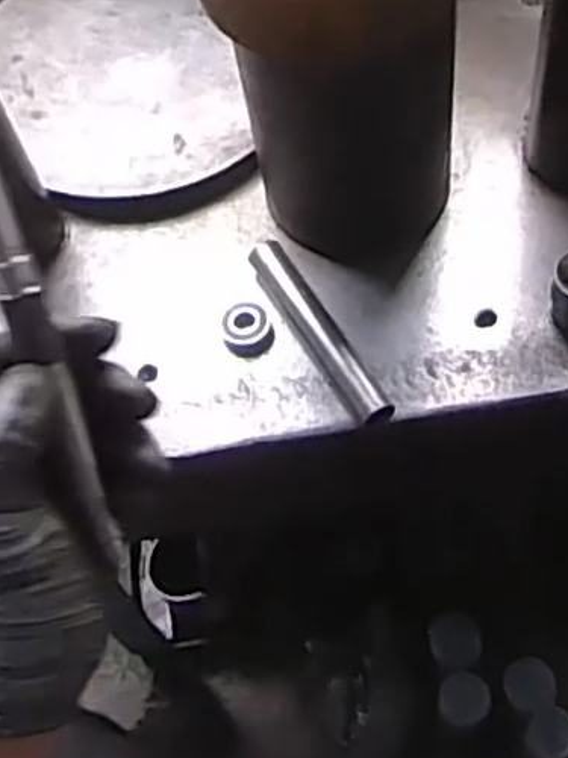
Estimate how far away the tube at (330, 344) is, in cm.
65.2
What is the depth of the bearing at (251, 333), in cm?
66.3
